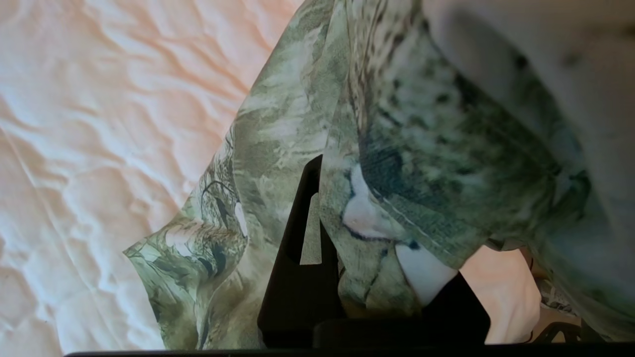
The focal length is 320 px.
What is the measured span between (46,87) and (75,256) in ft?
0.679

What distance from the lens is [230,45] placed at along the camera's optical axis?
1.536 ft

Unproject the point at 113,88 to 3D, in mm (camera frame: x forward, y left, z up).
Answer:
(407, 260, 119)

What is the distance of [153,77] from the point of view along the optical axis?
0.425 m

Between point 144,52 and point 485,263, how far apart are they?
0.592 metres

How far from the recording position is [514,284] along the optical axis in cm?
52.3

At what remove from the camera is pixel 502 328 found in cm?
49.6

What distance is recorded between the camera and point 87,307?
348 millimetres

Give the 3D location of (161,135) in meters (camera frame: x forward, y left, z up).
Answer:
(0.413, 0.201, 0.060)

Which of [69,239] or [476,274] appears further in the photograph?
[476,274]

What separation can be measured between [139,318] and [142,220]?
0.363 feet

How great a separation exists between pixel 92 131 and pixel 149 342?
26.0 centimetres

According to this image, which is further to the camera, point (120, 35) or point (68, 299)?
point (120, 35)

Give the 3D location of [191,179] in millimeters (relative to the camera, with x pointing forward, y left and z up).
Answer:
(412, 162, 3)

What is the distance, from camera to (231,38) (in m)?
0.471

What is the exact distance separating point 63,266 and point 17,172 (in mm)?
118

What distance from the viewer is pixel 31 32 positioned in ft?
1.284

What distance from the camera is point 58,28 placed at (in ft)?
1.320

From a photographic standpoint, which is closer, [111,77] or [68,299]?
[68,299]

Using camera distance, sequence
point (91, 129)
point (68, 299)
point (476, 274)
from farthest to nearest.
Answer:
1. point (476, 274)
2. point (91, 129)
3. point (68, 299)

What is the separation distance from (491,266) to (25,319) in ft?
1.998

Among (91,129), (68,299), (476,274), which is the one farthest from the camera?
(476,274)

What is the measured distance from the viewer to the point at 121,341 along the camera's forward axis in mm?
350
